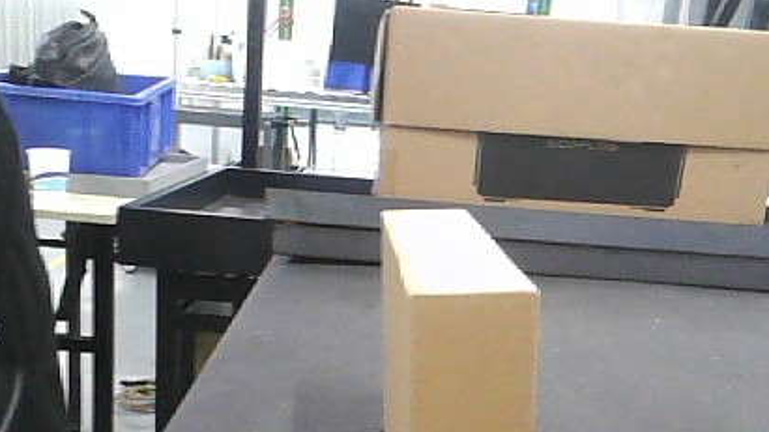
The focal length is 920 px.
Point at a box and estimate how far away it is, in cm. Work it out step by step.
Location: (519, 111)
Opposite edges: (575, 209), (588, 23)
Size in the image = sqrt((588 - 575)^2 + (209 - 23)^2) = 186 px
Actual size ≈ 21.4 cm
Distance = focal length * actual size / size in the image = 920 * 21.4 / 186 = 105.8 cm
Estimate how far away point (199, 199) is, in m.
1.86
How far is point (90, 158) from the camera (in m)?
1.78
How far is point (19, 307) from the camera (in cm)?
113.7
